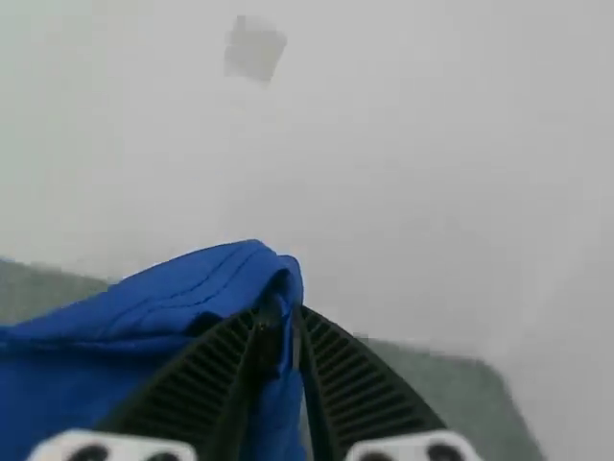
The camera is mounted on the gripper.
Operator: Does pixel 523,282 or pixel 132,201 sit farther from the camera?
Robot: Pixel 523,282.
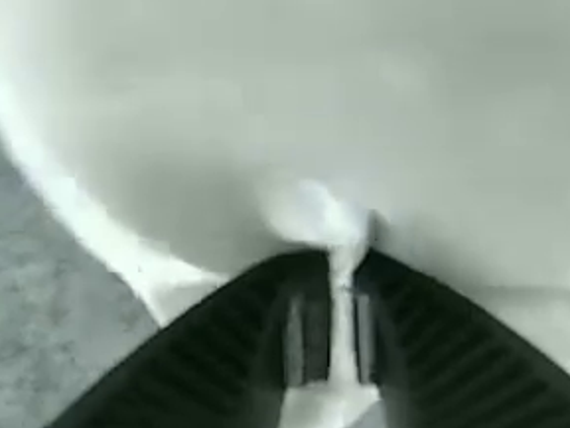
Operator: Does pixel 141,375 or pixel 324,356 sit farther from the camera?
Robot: Pixel 324,356.
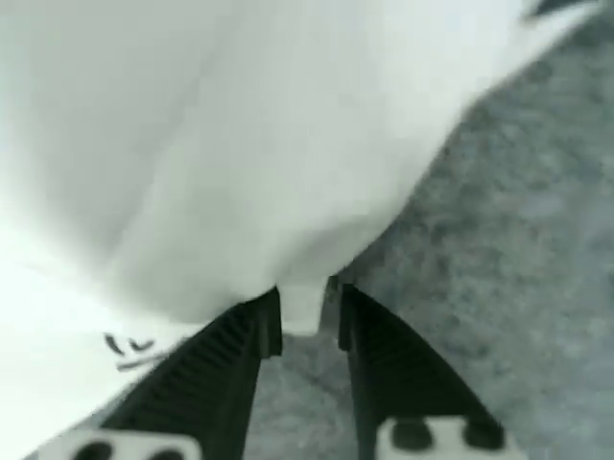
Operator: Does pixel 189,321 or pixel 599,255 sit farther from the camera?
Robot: Pixel 189,321.
